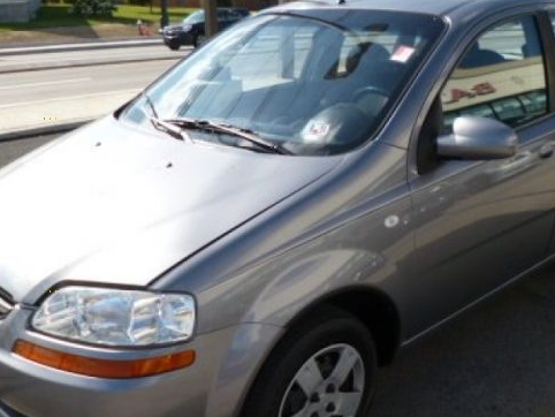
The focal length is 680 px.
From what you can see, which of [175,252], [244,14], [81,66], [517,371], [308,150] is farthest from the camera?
[244,14]

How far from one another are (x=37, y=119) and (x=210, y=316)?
8657mm

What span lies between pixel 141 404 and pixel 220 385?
0.26m

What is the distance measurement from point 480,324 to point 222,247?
7.14 feet

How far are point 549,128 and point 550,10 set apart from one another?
71 centimetres

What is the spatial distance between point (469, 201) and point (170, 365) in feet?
5.05

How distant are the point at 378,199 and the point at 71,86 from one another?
47.8 ft

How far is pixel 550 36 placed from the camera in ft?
11.8

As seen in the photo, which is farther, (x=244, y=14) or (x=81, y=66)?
(x=244, y=14)

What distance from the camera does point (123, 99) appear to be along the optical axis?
1206 centimetres

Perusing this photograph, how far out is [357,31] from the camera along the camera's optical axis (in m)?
3.21

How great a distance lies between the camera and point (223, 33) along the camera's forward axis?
3.91 meters

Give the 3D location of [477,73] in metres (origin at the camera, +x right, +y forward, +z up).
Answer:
(0.90, 3.09, 0.61)

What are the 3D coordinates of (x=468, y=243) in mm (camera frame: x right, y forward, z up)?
(843, 3010, -156)

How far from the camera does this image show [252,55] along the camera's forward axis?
3.53 metres

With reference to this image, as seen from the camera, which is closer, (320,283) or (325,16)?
(320,283)

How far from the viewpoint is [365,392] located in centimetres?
270

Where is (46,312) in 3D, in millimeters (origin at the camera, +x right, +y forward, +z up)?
(-732, 2144, -331)

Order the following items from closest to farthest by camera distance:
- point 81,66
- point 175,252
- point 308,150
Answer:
point 175,252 < point 308,150 < point 81,66

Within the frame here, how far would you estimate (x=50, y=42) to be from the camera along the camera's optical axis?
121 ft

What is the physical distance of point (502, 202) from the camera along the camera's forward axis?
10.3ft

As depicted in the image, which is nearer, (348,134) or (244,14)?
(348,134)

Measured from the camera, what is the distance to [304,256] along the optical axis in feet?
7.63
